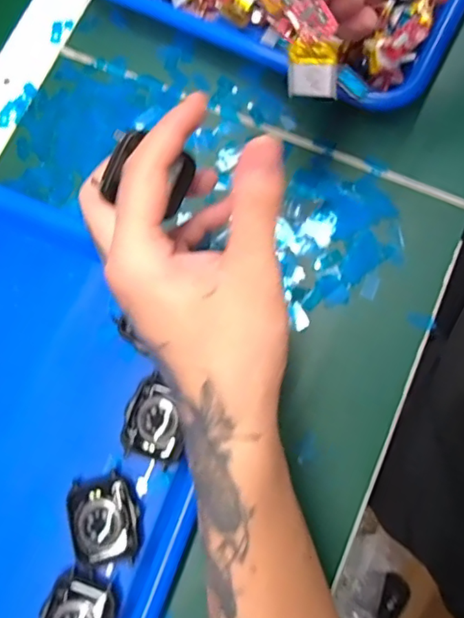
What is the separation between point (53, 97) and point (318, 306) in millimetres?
231

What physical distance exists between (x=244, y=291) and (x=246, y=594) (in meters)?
0.121

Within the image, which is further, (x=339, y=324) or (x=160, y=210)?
(x=339, y=324)

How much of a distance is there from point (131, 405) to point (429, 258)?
19.9 cm

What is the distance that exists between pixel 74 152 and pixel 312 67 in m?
0.202

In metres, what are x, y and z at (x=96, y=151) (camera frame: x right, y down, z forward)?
(-0.091, -0.107, 0.339)

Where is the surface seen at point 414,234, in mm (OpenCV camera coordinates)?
(113, -49, 321)

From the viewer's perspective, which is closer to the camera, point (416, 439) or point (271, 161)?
point (271, 161)

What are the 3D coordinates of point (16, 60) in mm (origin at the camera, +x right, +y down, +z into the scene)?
(-154, -179, 352)

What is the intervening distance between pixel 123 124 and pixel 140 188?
0.535 feet

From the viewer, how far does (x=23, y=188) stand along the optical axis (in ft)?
1.123

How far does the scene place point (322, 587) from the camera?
263mm

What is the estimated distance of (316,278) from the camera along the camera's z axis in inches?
12.70

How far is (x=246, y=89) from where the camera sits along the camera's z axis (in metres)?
0.337

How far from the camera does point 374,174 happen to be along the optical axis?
1.070 feet

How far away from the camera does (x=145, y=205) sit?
0.204 m

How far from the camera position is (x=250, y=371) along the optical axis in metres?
0.213

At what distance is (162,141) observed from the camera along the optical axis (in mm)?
206

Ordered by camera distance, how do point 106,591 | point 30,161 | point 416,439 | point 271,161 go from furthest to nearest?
1. point 416,439
2. point 30,161
3. point 106,591
4. point 271,161

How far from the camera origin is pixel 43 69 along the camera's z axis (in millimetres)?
350

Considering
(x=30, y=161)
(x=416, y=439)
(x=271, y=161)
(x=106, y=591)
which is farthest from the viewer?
(x=416, y=439)

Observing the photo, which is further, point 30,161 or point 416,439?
point 416,439

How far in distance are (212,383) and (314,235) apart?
0.149 m
